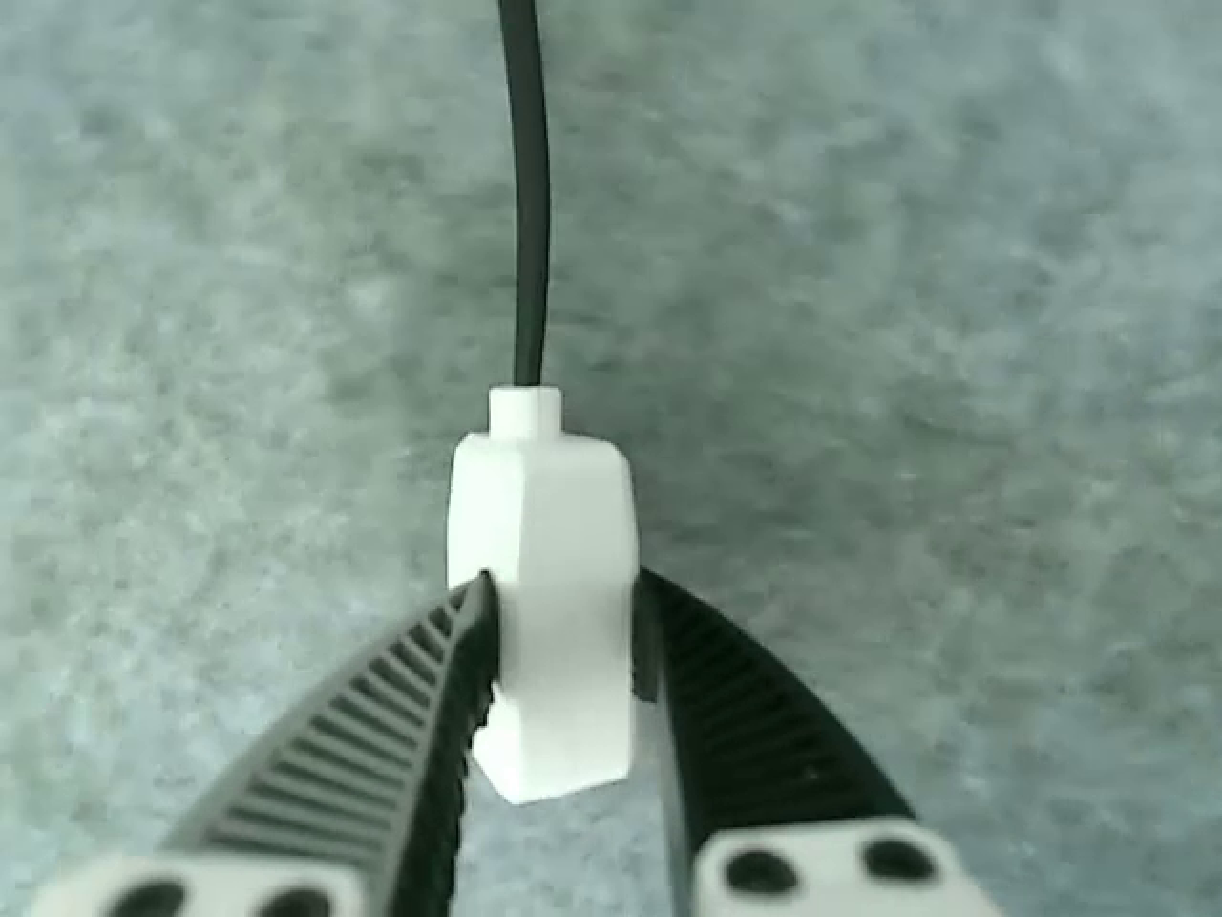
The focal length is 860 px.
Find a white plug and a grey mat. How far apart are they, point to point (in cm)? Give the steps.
White plug: at (545, 505), depth ≈ 11.7 cm
Grey mat: at (955, 287), depth ≈ 12.6 cm
Offset across the image ≈ 6.7 cm
Depth offset = 12.6 - 11.7 = 0.9 cm
Straight-line distance = sqrt(offset across the image^2 + depth offset^2) = sqrt(6.7^2 + 0.9^2) = 6.8 cm
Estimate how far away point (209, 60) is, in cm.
13.7
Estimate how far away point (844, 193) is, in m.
0.127
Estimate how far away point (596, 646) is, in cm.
12.1
